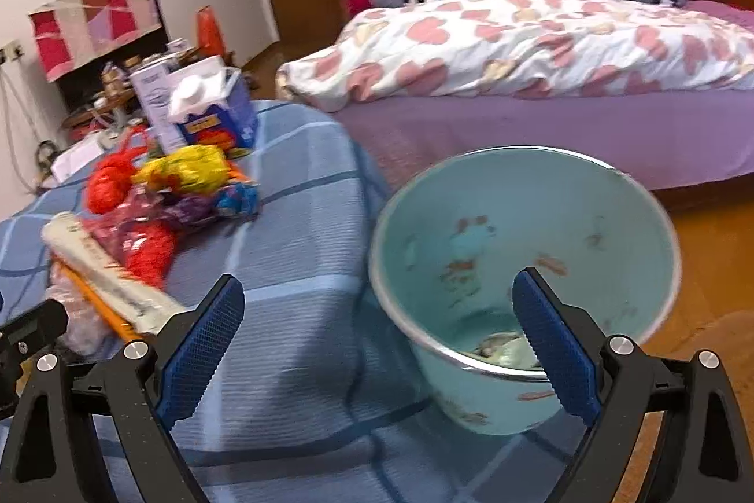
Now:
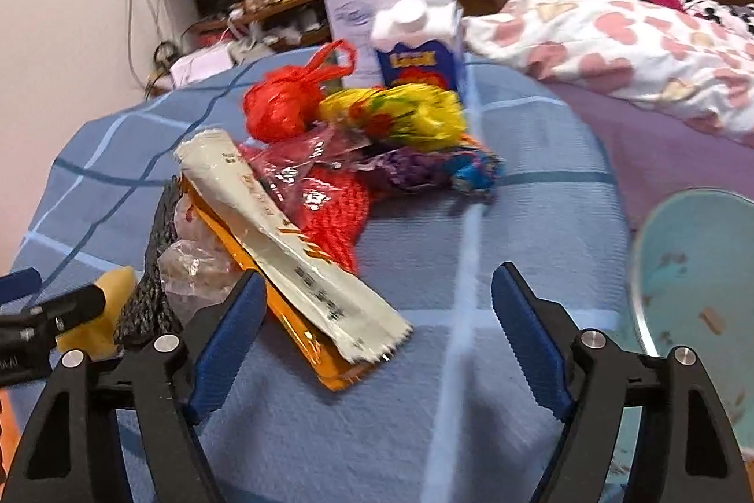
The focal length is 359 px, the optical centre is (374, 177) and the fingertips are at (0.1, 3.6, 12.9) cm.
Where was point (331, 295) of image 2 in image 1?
[137, 301]
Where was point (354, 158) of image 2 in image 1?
[157, 211]
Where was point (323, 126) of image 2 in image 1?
[132, 193]
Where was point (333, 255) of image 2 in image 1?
[146, 279]
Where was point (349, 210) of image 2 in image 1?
[156, 248]
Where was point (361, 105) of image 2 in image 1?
[155, 172]
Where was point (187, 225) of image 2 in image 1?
[58, 279]
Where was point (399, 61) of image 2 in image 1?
[193, 128]
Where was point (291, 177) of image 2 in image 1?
[115, 234]
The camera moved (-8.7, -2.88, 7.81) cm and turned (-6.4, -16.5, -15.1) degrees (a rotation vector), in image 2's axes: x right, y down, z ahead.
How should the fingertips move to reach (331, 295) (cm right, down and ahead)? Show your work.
Same point in image 1: (137, 301)
Lens distortion: too large to triangulate
Estimated depth ≈ 14.4 cm
Right of the camera ≈ -1.8 cm
Down from the camera ≈ 5.0 cm
Offset = (right, down, depth) − fingertips = (-1.8, 5.0, 14.4) − (0.1, 3.6, 12.9) = (-1.9, 1.4, 1.5) cm
Between the fingers? maybe
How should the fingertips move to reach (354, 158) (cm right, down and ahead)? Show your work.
Same point in image 1: (157, 211)
Lens distortion: too large to triangulate
Estimated depth ≈ 21.7 cm
Right of the camera = (x − centre x) × depth / focal length = (354 − 374) × 21.7 / 359 = -1.2 cm
Down from the camera = (y − centre y) × depth / focal length = (158 − 177) × 21.7 / 359 = -1.1 cm
Offset = (right, down, depth) − fingertips = (-1.2, -1.1, 21.7) − (0.1, 3.6, 12.9) = (-1.3, -4.7, 8.8) cm
Between the fingers? no
